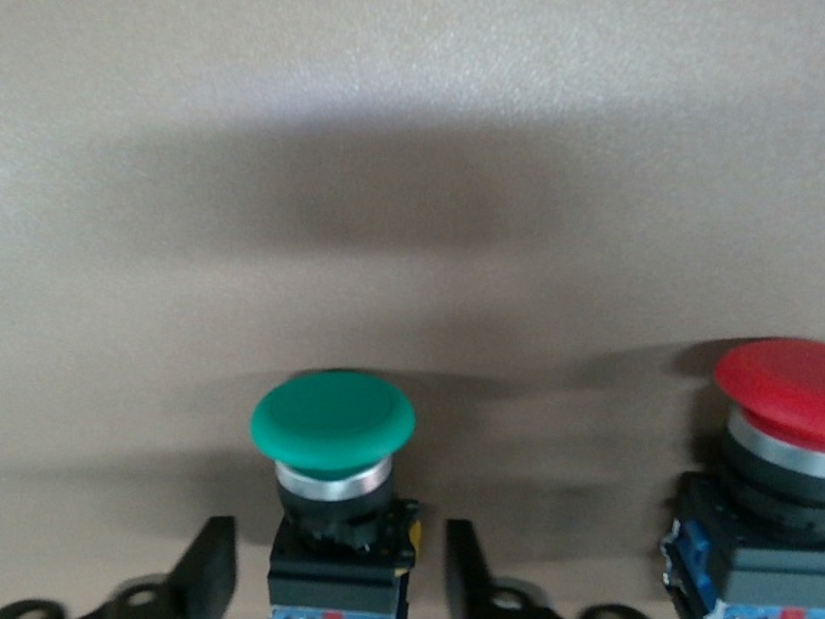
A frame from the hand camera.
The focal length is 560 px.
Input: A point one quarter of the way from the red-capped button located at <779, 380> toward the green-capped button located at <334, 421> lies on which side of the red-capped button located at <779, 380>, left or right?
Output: left
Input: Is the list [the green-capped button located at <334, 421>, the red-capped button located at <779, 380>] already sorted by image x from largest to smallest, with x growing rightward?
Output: no
